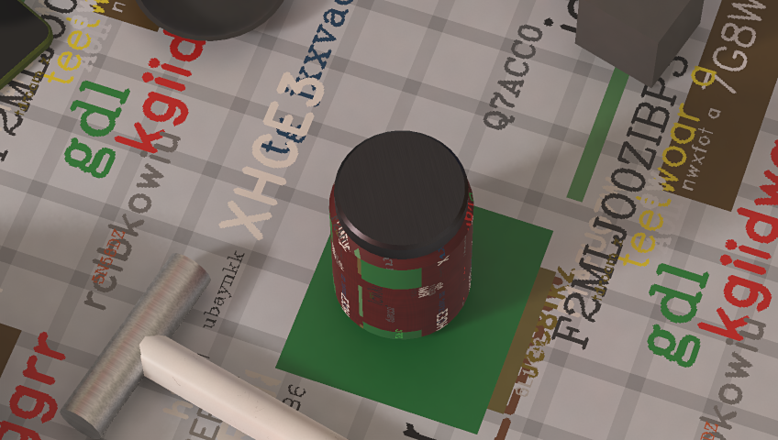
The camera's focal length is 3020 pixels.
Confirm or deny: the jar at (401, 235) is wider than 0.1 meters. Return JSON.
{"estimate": false}
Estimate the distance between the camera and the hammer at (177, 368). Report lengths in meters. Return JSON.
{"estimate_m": 1.64}
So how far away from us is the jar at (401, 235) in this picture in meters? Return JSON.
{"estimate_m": 1.58}
